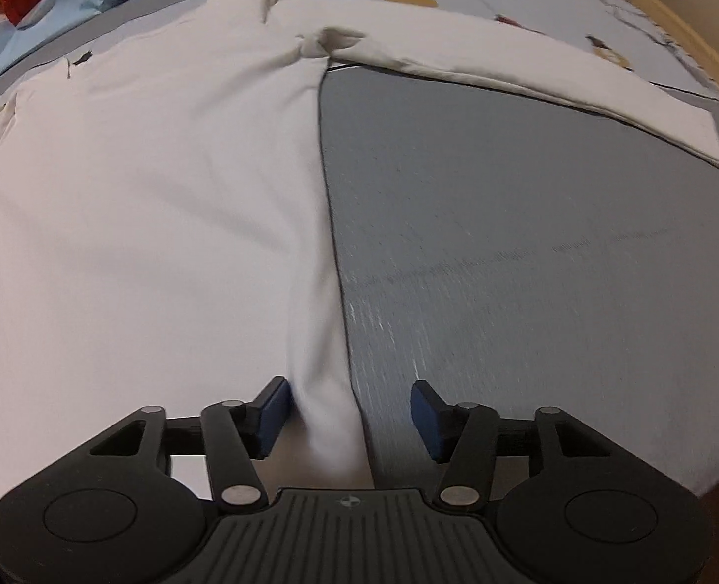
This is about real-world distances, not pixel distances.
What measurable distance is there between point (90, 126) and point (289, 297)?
11.22 inches

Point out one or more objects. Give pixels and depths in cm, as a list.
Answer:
- sleeve (504,69): 27.8 cm
- grey cover (528,247): 20.0 cm
- plain white shirt (132,193): 22.1 cm

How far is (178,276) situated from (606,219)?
275 mm

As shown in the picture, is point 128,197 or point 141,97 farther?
point 141,97

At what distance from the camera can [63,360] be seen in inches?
6.86

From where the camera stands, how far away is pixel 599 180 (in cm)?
22.4

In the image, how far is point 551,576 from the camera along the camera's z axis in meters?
0.035

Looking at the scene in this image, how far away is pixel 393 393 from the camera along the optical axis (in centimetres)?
16.9

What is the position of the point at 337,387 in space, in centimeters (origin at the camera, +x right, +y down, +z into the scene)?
(-1.0, 4.4, 16.7)

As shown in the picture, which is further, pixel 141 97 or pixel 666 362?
pixel 141 97

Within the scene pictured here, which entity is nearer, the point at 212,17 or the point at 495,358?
the point at 495,358

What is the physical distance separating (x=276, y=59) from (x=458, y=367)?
0.297 m

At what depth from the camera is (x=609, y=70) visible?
0.295 m

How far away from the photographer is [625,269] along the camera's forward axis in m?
0.195

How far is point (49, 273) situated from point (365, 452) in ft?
0.805

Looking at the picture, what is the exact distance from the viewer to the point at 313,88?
261 millimetres

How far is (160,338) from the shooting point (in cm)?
18.1

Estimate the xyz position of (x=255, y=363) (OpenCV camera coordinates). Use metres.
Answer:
(-0.051, 0.035, 0.175)
